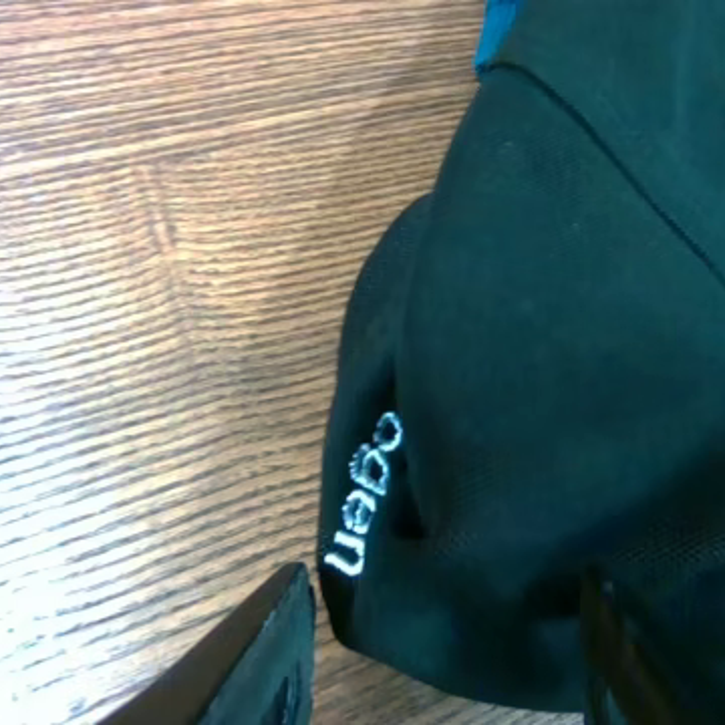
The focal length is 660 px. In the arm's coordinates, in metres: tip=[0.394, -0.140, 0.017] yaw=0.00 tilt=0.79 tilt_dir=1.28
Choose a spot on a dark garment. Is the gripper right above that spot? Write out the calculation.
Dark garment: pixel (721, 321)
Going straight down, the gripper lands at: (445, 595)
Gap right in the image ≈ 0.049 m
Gap up in the image ≈ 0.046 m
Image right, in the arm's axes = (cos(yaw), sin(yaw)) = (cos(0.00), sin(0.00)) = (1.000, 0.000)
Image up, in the arm's axes = (-sin(yaw), cos(yaw)) = (0.000, 1.000)
Move = gap right × image right + gap up × image up = 0.049 × (1.000, 0.000) + 0.046 × (0.000, 1.000) = (0.049, 0.046) m
Goal = tip + move = (0.394, -0.140) + (0.049, 0.046) = (0.443, -0.094) m
Length of the move = √(0.049² + 0.046²) = 0.067 m
Lined up (within 0.02 m)? 0.067 ≥ 0.02, so no
